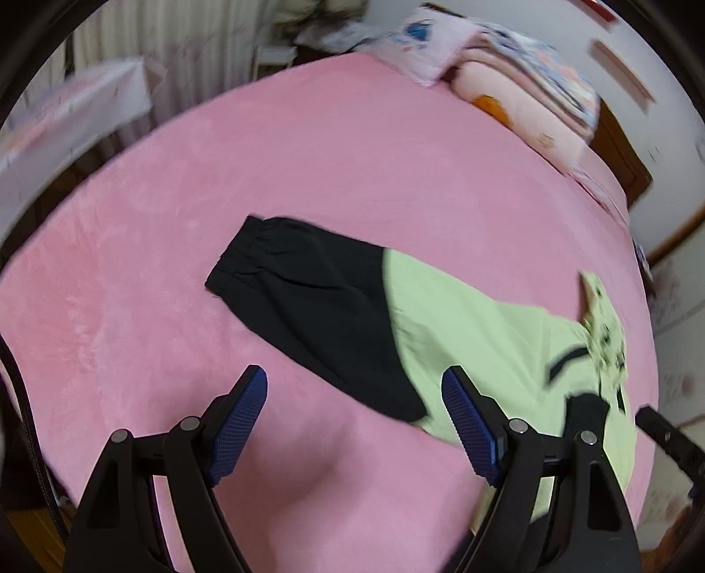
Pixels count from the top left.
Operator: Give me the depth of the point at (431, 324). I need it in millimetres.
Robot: around 273 mm
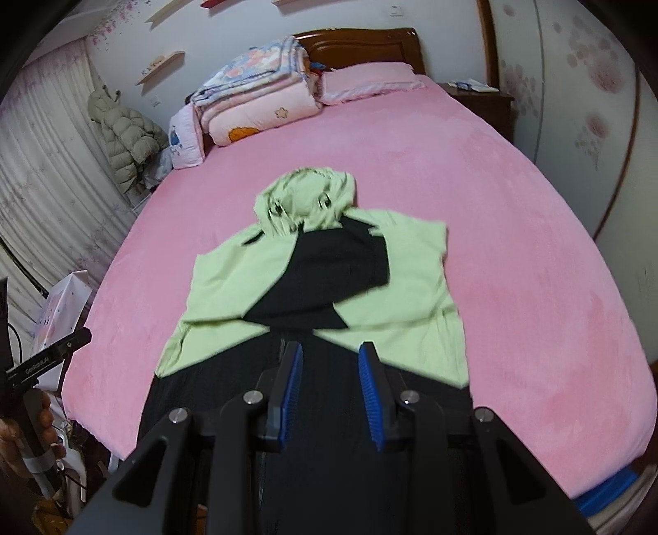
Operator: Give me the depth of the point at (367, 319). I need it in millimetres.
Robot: around 379 mm
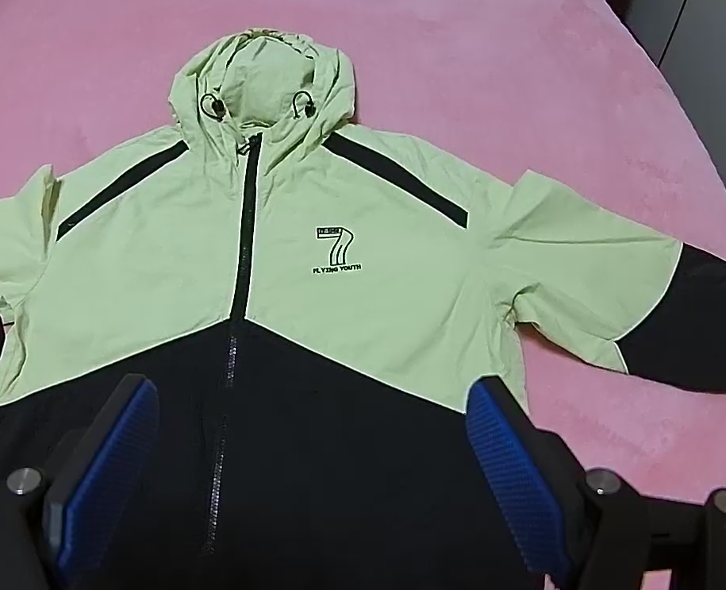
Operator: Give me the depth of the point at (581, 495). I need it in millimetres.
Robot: around 81 mm
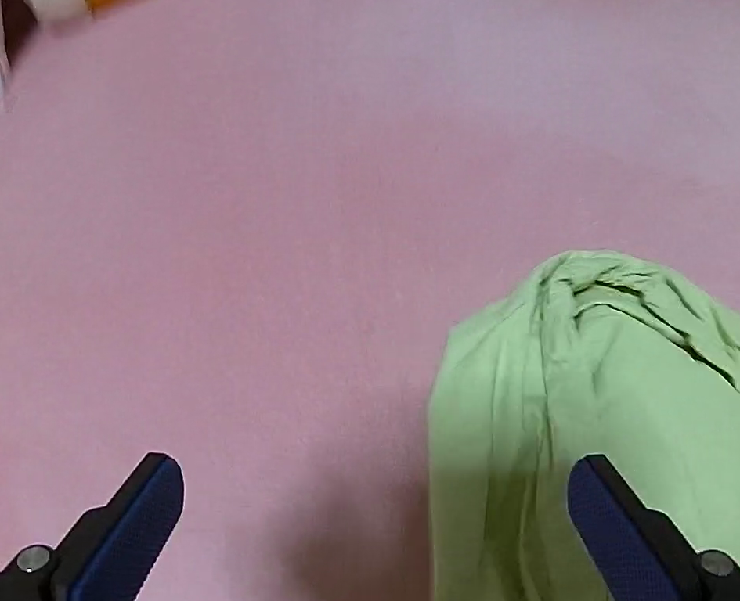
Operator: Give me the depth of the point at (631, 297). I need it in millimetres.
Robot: around 218 mm
